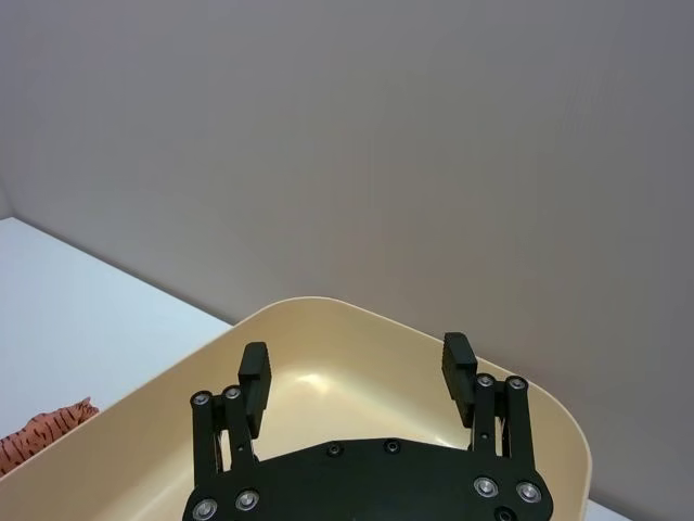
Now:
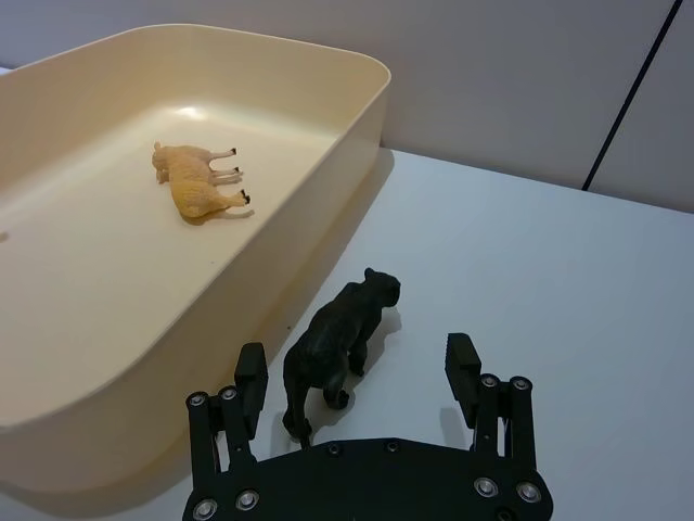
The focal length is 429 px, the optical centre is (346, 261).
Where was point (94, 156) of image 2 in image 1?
hidden
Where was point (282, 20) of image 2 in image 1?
[440, 323]
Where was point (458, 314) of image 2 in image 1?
out of view
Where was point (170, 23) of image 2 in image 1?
[306, 287]
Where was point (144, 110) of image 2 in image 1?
hidden
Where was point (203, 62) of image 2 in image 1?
[335, 334]
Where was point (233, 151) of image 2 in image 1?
hidden
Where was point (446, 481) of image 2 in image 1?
on the gripper
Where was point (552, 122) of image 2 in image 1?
out of view
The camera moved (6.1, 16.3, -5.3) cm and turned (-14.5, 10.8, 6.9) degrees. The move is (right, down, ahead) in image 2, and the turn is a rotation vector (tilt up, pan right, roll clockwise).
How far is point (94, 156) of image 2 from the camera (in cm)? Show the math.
In image 1: hidden, so can't triangulate
Estimated depth ≈ 36.1 cm
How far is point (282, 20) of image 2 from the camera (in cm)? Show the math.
In image 1: (440, 323)
Lens distortion: small
With the camera's turn undone = (440, 323) rotated by (14.5, -10.8, -6.9) degrees = (357, 207)
Shift in y = 207 - 20 = 187 px
Pixels from centre = 207 - 261 = -54 px
Depth = (focal length × move down - pixels from centre × move ahead) / shift = (429 × 16.3 - (-54) × (-5.3)) / 187 = (6992.7 - 286.2) / 187 = 6706.5 / 187 = 35.9 cm
